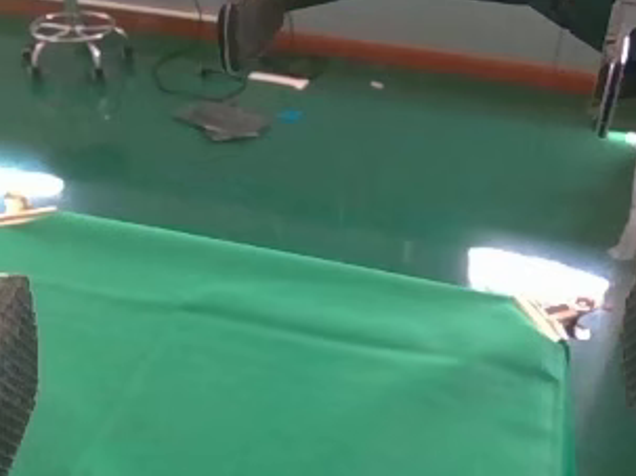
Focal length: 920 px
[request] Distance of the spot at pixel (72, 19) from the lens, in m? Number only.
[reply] 3.22
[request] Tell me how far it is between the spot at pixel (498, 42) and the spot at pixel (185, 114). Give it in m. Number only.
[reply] 1.11
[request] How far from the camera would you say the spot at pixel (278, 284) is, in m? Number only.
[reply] 0.87
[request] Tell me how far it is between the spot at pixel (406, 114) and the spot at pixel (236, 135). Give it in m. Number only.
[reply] 0.57
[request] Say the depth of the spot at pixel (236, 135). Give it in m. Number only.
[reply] 2.77
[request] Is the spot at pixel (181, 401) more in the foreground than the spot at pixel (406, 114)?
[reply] Yep
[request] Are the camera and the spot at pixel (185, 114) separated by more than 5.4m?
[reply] Nope
